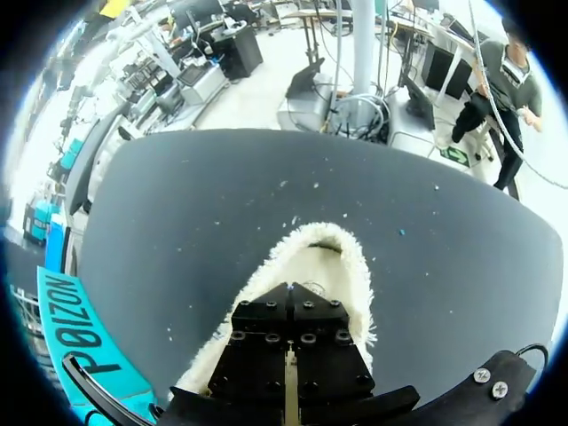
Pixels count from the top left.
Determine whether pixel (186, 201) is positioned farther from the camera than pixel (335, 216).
yes
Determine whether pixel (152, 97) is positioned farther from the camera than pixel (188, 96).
yes
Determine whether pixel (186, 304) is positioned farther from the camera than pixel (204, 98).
no
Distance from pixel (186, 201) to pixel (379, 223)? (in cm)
roughly 20.4 centimeters
